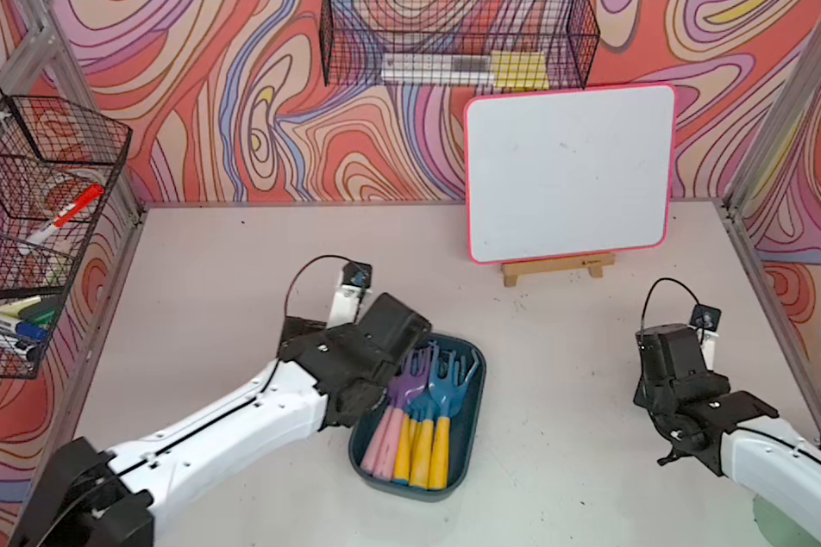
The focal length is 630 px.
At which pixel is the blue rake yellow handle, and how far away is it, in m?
(448, 388), 0.908 m
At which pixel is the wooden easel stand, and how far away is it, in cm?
(510, 270), 107.8 cm
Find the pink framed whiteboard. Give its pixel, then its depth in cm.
(565, 172), 103.6 cm
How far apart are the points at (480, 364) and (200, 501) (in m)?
0.525
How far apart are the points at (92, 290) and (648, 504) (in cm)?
97.1
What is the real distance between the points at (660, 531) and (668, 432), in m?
0.263
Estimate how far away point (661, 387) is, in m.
0.698
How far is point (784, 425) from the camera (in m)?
0.587
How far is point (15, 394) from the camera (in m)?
0.907
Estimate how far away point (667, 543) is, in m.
0.836
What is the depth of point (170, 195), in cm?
125.2
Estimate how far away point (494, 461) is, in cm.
90.7
